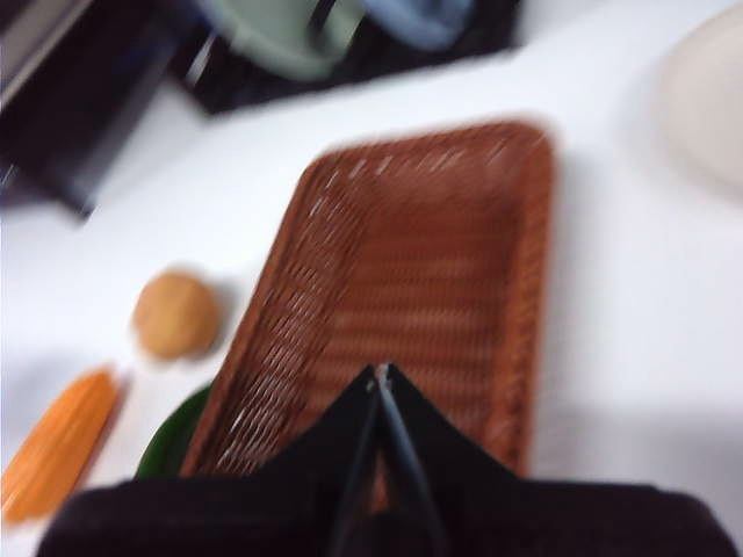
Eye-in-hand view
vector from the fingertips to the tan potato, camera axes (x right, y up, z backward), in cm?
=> (-16.0, 0.2, -28.6)
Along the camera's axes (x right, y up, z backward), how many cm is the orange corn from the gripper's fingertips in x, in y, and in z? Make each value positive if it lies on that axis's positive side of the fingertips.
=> (-26.3, -12.4, -27.9)
